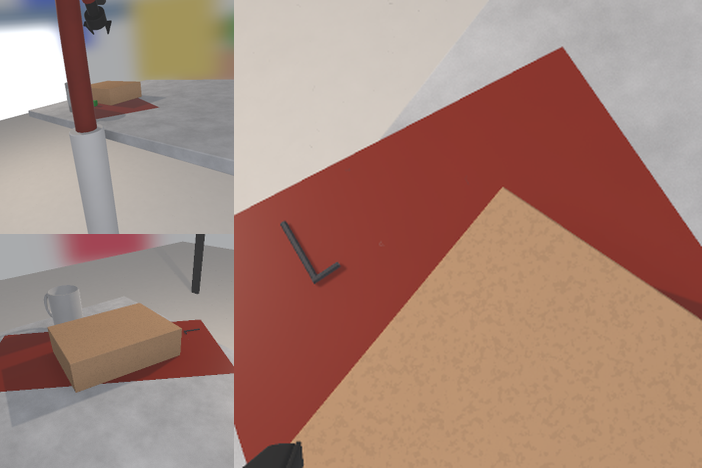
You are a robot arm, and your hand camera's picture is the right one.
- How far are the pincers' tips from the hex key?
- 35.1cm
